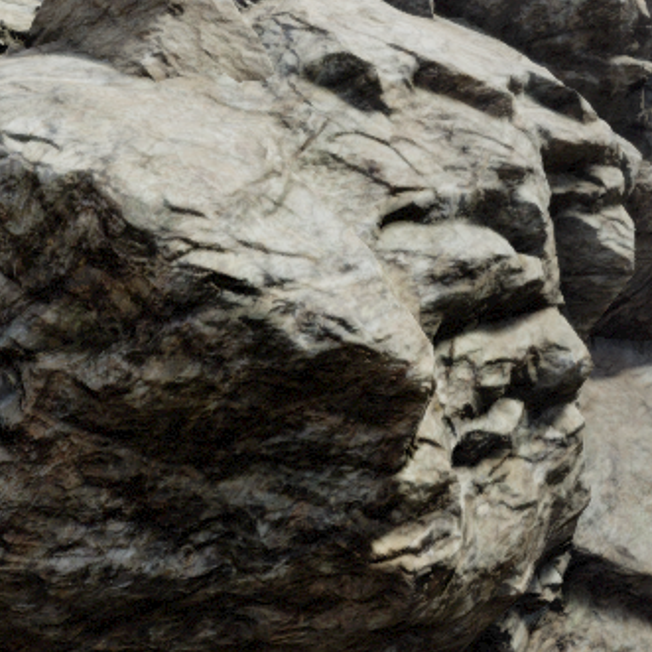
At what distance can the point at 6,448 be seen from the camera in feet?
8.99

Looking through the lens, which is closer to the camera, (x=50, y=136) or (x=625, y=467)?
(x=50, y=136)

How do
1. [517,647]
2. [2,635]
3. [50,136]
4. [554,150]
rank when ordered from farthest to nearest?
[554,150] → [517,647] → [2,635] → [50,136]

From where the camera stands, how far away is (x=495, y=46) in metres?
5.55

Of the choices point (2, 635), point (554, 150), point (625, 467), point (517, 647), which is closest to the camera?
point (2, 635)

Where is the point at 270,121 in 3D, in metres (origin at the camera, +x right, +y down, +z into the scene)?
(-0.30, -1.17, 3.62)

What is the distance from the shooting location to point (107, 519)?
2841 mm

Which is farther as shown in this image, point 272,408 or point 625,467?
point 625,467

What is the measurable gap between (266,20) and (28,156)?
2244 millimetres

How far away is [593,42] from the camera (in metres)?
6.37

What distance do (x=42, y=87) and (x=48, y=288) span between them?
1.04 metres

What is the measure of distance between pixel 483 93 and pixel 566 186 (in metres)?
1.19

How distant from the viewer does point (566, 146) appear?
4.88 m

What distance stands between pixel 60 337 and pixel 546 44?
18.6 feet

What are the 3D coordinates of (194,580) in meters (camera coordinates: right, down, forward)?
(-0.59, 1.17, 3.00)

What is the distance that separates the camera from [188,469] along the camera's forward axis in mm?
2859

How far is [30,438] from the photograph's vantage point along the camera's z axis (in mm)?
2740

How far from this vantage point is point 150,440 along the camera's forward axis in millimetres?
2748

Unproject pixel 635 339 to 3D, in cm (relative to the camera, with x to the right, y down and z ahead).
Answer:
(386, 17, 752)

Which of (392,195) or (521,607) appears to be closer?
(392,195)

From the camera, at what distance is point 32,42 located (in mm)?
4079

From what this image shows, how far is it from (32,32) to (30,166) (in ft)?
6.53

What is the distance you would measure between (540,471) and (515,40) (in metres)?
4.45
